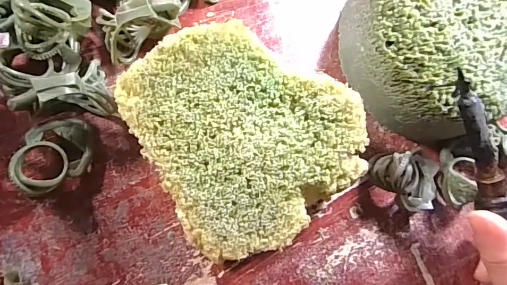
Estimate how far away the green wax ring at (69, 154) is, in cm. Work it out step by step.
Edges: (10, 158), (93, 157)
Actual size ≈ 3.8 cm
Size in pixels = √((93 - 10)² + (158 - 157)²) = 83 px
Focal length ≈ 360 px
Distance = focal length × actual size / size in pixels = 360 × 3.8 / 83 = 16.5 cm
